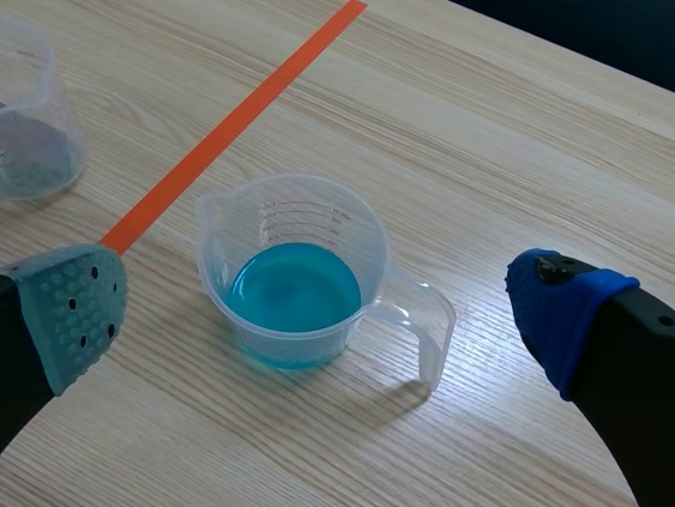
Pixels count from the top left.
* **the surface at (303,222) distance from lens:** 28.0 cm
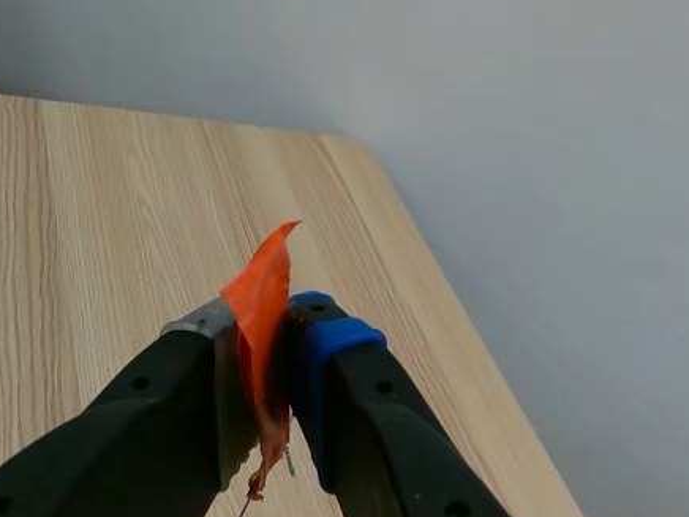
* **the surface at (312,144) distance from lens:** 78.2 cm
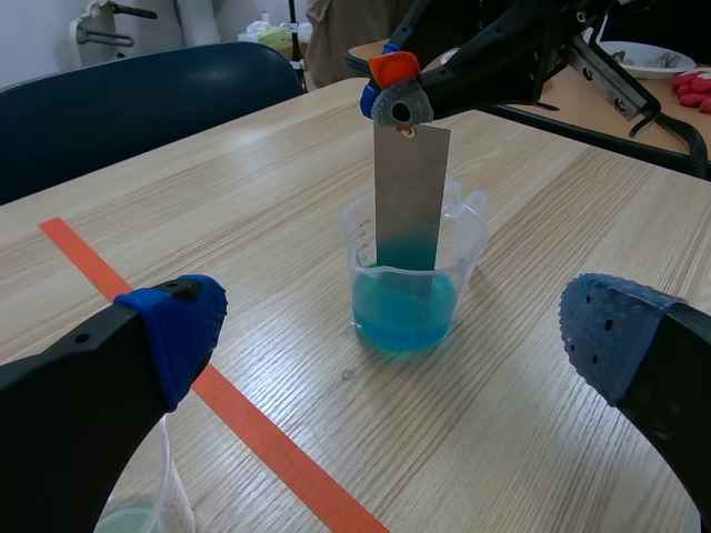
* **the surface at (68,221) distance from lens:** 42.6 cm
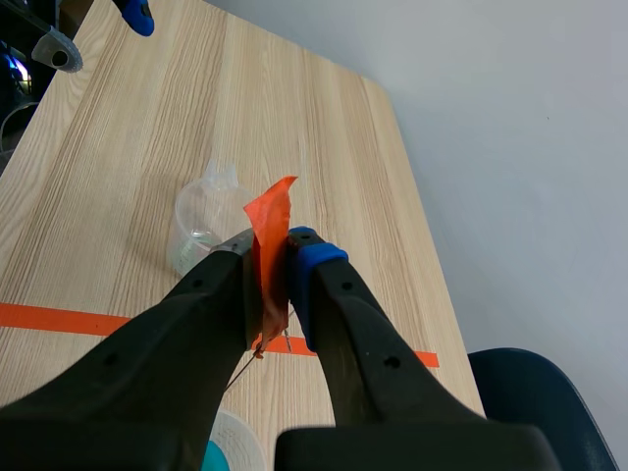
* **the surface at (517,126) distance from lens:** 84.2 cm
